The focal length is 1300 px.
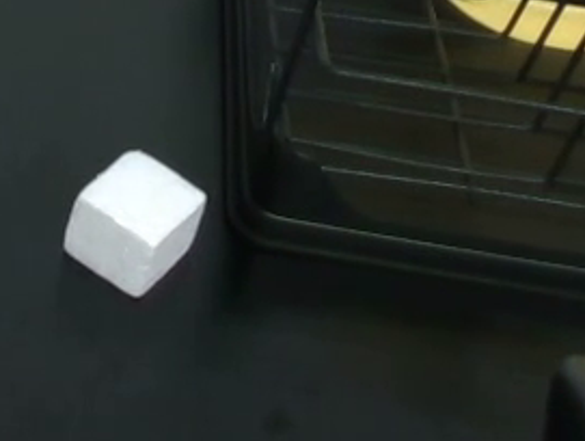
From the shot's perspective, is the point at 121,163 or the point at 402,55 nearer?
the point at 121,163

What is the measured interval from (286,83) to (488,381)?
12.9cm

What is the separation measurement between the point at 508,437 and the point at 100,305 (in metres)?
0.146

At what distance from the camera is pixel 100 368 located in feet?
1.425

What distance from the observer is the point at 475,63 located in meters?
0.592

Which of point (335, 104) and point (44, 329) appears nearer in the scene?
point (44, 329)

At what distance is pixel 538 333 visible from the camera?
1.661ft

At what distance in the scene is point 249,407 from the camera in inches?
17.38

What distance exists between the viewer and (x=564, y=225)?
52.3 cm

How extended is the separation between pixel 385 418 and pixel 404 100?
0.153m

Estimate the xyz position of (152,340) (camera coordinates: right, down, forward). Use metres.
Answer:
(-0.048, 0.041, 0.450)

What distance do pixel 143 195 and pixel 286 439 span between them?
0.098 metres

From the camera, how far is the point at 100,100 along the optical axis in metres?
0.534

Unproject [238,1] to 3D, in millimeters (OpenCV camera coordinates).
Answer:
(-24, -99, 586)

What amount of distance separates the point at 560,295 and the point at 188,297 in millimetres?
147

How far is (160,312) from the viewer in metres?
0.460

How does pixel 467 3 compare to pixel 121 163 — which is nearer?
pixel 121 163

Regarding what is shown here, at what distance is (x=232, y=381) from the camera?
0.447 m

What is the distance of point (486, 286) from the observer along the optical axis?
516 millimetres

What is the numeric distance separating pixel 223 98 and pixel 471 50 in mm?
120

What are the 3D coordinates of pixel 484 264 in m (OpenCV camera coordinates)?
(0.072, 0.016, 0.508)
